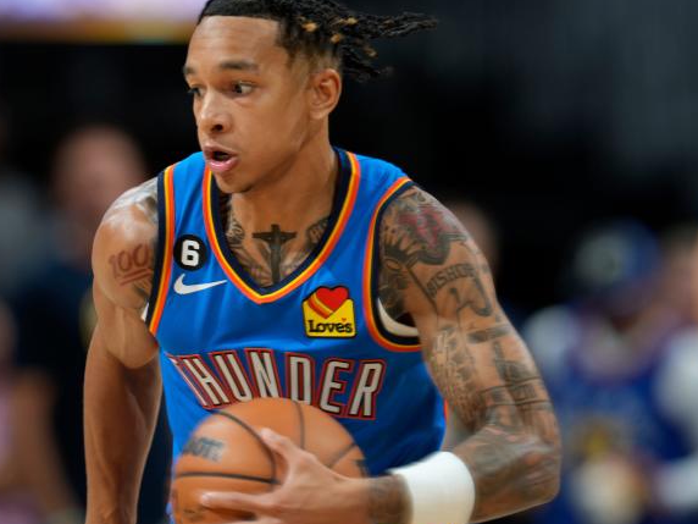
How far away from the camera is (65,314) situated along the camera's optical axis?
637 inches

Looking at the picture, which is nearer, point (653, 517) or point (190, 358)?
point (190, 358)

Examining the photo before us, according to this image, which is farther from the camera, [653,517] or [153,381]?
[653,517]

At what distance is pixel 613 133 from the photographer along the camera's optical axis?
25527 mm

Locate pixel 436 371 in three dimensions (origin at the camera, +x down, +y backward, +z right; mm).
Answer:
(236, -8538, 188)

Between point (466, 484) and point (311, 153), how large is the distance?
1.37 meters

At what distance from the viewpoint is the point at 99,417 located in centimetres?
948

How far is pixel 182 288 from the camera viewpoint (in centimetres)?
900

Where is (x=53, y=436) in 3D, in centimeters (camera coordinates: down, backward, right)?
(74, -1689, -126)

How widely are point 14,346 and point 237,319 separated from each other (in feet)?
25.9

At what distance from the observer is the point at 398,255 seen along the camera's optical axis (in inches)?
345

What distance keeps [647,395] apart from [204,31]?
10.9 meters

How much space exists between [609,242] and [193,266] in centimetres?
1139

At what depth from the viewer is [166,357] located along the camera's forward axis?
920cm

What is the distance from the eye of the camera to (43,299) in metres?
16.3

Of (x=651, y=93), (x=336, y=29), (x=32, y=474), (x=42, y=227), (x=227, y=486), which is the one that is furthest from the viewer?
(x=651, y=93)

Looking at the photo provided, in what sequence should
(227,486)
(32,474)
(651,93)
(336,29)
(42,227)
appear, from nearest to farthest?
(227,486) < (336,29) < (32,474) < (42,227) < (651,93)

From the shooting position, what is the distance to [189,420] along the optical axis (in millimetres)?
9287

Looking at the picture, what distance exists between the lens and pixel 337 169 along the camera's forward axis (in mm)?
9149

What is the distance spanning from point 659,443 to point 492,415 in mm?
11216

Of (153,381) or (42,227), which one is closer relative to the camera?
(153,381)

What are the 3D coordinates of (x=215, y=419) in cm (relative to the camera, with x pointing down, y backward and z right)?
(32, -803, -27)

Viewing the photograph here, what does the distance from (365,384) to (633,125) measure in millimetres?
16733
